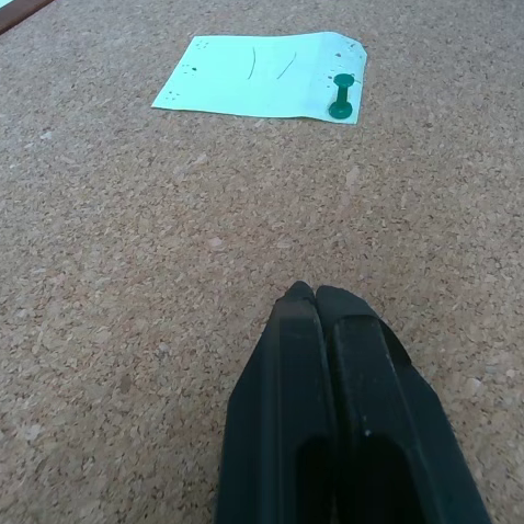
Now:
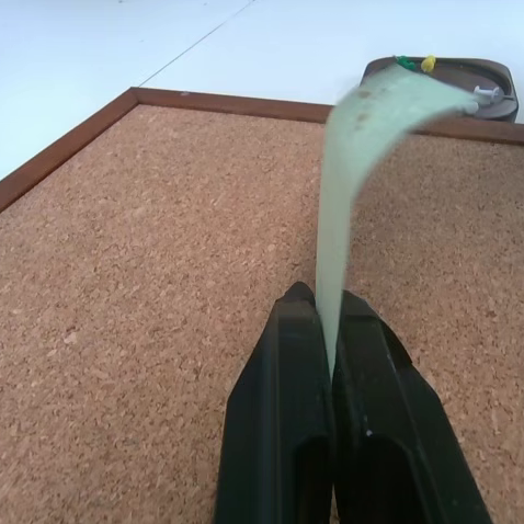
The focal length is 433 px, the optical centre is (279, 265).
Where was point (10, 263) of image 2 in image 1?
out of view
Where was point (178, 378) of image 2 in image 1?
[134, 163]
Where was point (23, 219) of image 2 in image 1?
[12, 46]
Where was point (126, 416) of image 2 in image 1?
[87, 187]
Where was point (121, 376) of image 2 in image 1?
[87, 161]
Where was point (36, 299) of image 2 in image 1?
[20, 107]
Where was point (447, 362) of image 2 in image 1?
[374, 158]
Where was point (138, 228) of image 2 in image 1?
[117, 54]
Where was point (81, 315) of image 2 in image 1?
[58, 118]
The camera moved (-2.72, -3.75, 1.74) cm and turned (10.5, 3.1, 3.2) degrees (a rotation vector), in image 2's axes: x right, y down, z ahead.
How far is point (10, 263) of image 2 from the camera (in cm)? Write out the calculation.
Match in image 1: out of view, so can't triangulate
Estimated depth ≈ 16.7 cm
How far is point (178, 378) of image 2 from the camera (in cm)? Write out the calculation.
Match in image 1: (134, 163)
Lens distortion: small
Corrected for the turn = (134, 163) rotated by (-10.5, -3.1, -3.2) degrees = (108, 252)
Shift in y = 252 - 378 = -126 px
Pixels from centre = 252 - 265 = -13 px
Depth = (focal length × move down - pixels from centre × move ahead) / shift = (433 × (-3.75) - (-13) × 1.74) / (-126) = (-1623.75 - (-22.62)) / (-126) = -1601.13 / (-126) = 12.7 cm
